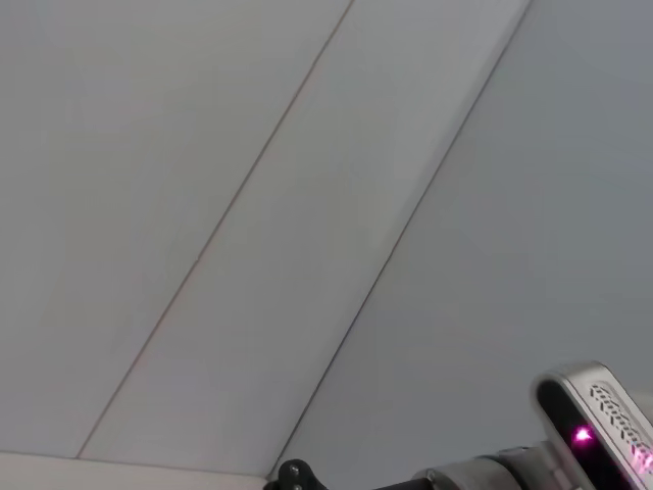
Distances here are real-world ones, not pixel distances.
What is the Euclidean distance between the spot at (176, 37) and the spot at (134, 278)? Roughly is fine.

About 205 millimeters

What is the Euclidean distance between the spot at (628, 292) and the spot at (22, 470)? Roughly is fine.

About 708 millimeters

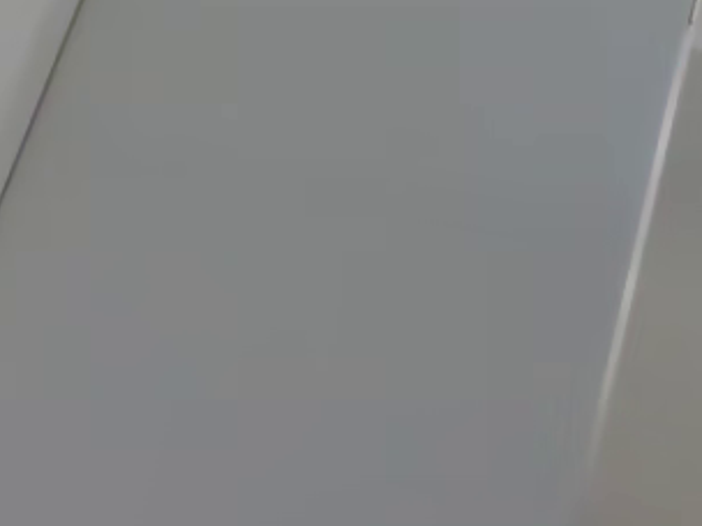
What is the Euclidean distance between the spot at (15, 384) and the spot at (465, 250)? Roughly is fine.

About 278 millimeters

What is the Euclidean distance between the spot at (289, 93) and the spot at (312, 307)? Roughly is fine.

About 143 millimeters

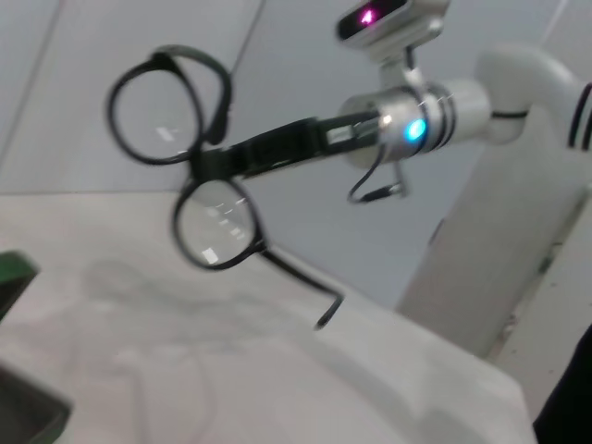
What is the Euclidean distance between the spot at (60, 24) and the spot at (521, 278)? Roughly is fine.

About 1667 millimeters

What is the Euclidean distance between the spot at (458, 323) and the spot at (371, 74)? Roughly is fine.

About 1248 millimeters

